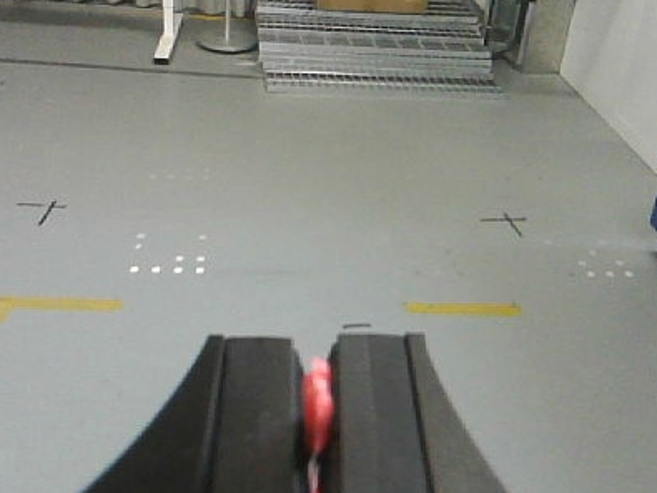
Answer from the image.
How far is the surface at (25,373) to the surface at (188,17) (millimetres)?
2564 millimetres
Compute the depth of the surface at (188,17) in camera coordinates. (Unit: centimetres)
Approximately 382.3 centimetres.
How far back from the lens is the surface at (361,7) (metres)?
Depth: 3.374 metres.
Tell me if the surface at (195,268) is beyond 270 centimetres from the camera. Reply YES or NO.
NO.
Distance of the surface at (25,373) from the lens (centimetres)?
Around 163.3 centimetres.
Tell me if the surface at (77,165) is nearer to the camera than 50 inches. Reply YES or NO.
NO.
